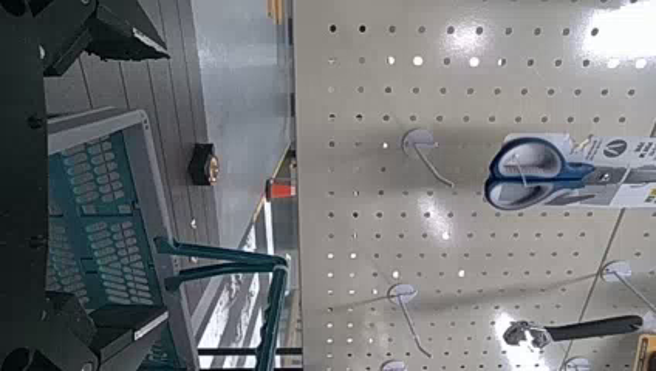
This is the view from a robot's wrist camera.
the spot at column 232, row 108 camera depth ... 71in
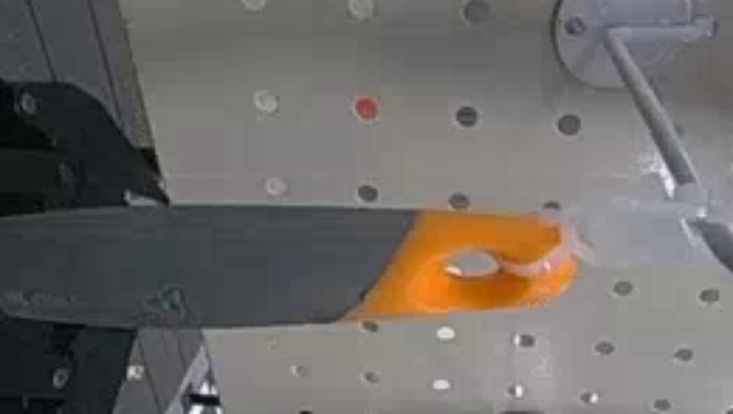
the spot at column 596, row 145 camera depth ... 7in
